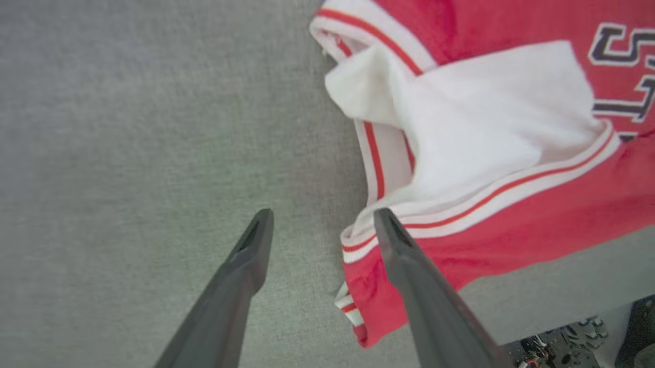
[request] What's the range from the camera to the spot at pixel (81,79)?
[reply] 4.7in.
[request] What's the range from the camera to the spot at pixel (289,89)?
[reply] 5.0in.
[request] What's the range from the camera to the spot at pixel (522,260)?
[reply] 6.3in.
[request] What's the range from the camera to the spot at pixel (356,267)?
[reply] 5.6in.
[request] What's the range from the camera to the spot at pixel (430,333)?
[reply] 2.3in.
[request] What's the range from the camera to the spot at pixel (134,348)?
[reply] 5.7in.
